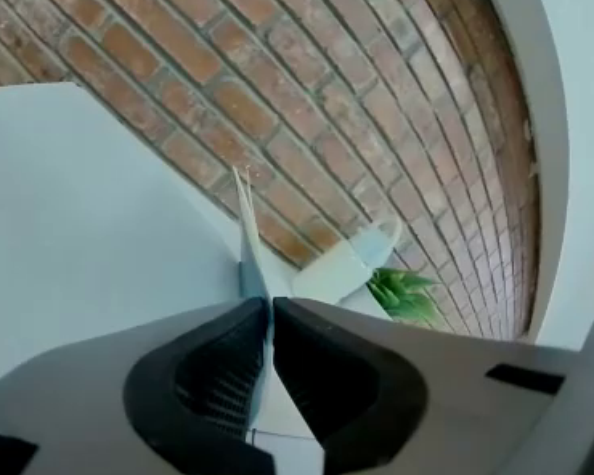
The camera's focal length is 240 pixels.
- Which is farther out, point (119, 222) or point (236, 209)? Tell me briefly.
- Between point (119, 222) and point (236, 209), the object deeper in the scene is point (236, 209).
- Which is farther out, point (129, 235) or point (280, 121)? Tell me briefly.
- Between point (129, 235) and point (280, 121), the object deeper in the scene is point (280, 121).
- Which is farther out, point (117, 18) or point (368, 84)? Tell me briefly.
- Between point (117, 18) and point (368, 84), the object deeper in the scene is point (368, 84).
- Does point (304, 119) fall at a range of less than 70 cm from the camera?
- Yes
